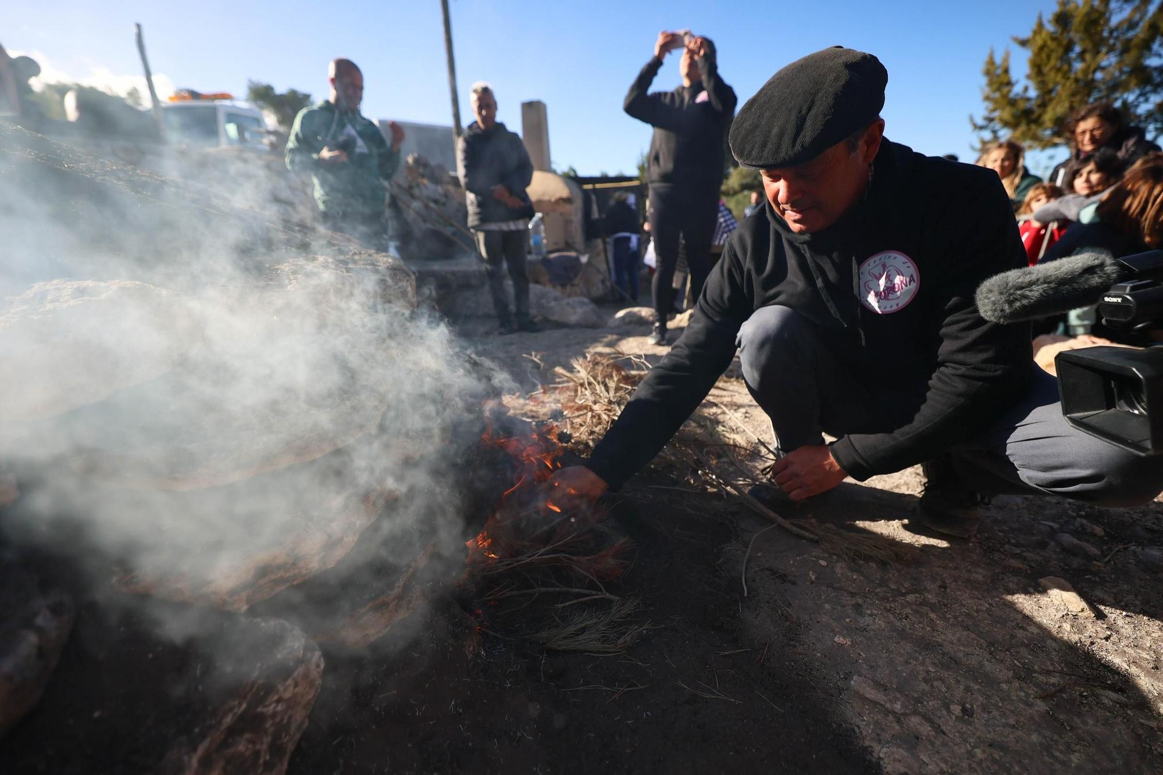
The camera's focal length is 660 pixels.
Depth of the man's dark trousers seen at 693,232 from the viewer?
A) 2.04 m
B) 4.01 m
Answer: B) 4.01 m
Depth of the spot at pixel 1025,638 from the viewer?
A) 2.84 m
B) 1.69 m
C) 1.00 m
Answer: B) 1.69 m
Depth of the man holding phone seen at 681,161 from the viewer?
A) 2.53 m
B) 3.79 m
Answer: B) 3.79 m
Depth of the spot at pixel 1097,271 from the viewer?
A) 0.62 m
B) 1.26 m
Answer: B) 1.26 m
